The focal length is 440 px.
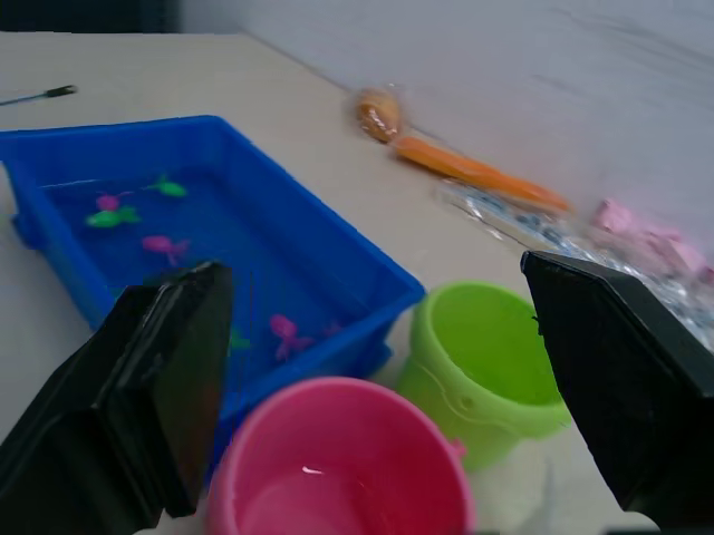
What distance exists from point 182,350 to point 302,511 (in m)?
0.189

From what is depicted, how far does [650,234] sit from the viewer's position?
2.008 ft

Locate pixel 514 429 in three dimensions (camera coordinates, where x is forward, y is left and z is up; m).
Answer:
(0.227, -0.083, -0.087)

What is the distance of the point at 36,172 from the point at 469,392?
0.326 metres

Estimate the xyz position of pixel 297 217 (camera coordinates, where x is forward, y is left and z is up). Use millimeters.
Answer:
(377, 52, 40)

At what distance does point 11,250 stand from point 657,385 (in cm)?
39.4

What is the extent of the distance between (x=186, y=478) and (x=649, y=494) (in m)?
0.071

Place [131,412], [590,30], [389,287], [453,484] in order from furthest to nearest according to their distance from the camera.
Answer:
[590,30]
[389,287]
[453,484]
[131,412]

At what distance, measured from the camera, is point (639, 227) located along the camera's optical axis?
2.034 ft

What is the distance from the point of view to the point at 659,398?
0.060 metres

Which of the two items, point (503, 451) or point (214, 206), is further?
point (214, 206)

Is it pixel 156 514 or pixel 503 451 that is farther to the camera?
pixel 503 451

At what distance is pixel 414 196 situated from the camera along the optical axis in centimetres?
55.9

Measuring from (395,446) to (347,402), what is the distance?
0.108 feet

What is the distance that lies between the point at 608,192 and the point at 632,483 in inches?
26.86

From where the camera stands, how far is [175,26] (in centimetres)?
101.3

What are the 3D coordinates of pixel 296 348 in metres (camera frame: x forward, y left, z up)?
(0.304, 0.042, -0.059)

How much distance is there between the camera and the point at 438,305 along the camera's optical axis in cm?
27.0

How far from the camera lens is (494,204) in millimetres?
579

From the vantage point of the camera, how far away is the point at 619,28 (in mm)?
559

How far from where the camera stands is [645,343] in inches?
2.47

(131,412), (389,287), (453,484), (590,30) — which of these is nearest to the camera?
(131,412)

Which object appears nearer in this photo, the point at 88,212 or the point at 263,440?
the point at 263,440
